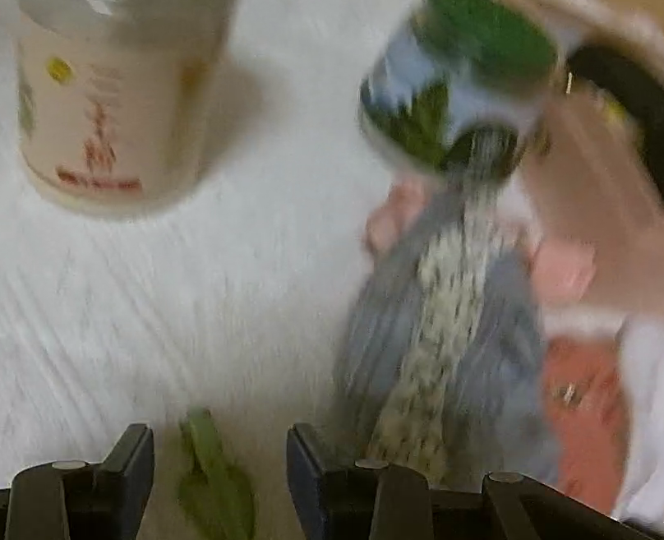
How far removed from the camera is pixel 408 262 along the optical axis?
0.20 meters

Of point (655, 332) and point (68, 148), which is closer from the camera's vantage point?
point (68, 148)

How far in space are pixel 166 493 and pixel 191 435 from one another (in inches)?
0.79

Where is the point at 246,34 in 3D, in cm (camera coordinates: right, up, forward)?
(-4.4, 13.2, 32.4)

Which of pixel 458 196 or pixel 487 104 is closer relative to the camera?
pixel 458 196

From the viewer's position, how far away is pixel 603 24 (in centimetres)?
37.3

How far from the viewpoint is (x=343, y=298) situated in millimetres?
231

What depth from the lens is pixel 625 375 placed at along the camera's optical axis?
26.0 cm

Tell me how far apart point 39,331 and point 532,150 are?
25.6 centimetres

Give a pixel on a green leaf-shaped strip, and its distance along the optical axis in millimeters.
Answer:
(217, 496), 168 millimeters

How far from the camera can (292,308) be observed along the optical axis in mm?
221

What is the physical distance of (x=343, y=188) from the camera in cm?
27.1

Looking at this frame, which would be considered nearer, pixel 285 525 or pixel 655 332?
pixel 285 525

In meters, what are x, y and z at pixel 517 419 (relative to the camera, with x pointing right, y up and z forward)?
(0.060, -0.046, 0.185)

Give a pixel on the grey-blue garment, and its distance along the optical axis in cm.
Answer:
[447, 339], 18.9 cm

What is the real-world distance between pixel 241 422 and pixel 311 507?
8.2cm

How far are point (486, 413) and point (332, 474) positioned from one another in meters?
0.09

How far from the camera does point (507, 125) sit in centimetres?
25.9

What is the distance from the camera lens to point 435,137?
10.30 inches
